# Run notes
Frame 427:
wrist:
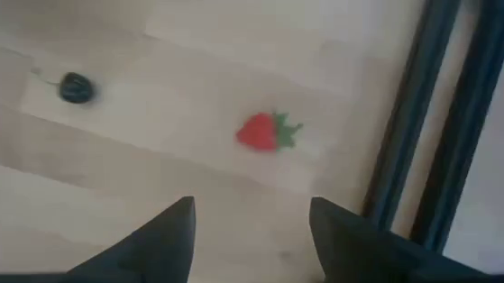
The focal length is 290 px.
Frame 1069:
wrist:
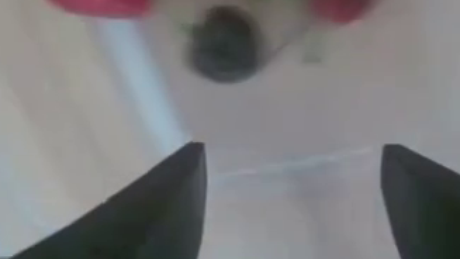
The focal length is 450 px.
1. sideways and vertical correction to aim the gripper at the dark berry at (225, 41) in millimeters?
left: 22 / up: 17
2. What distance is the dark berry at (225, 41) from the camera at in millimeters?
157
